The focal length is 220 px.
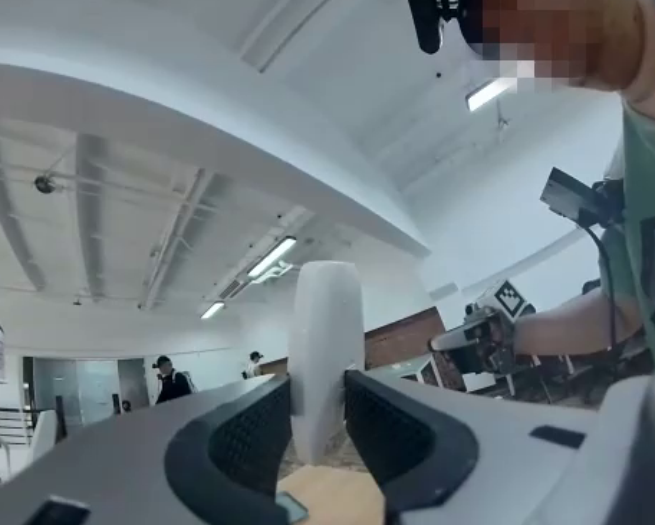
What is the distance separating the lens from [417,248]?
2615 mm

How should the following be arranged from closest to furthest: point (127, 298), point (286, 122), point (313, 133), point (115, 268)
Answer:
point (286, 122), point (313, 133), point (115, 268), point (127, 298)

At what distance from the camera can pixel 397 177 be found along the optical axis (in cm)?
303.8

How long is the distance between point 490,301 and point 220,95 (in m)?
1.285

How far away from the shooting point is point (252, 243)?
12.218 feet

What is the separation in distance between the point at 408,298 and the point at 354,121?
2667mm

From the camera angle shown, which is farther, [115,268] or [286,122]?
[115,268]

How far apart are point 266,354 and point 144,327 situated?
3.426m

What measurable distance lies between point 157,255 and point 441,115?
15.266 feet

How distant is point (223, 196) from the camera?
262.5cm

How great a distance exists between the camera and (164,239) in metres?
2.771

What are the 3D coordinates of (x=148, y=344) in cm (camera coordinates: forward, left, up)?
(441.3, 465.3, -216.8)

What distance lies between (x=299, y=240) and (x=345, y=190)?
6.643 ft

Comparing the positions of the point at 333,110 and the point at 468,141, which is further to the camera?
the point at 468,141

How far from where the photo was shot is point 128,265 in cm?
318.4

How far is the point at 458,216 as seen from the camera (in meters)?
2.866

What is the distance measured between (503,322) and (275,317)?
5.324 metres

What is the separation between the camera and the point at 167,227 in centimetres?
267.3

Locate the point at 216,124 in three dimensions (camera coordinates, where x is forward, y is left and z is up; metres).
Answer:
(0.672, 0.409, 0.523)

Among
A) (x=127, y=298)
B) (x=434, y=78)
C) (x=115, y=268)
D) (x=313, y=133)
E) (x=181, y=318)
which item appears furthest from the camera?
(x=181, y=318)

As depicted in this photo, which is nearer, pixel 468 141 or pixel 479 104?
pixel 479 104

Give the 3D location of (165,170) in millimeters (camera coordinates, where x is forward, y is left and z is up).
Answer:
(2045, 1878, 1097)

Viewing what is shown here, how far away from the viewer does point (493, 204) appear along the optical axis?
101.66 inches
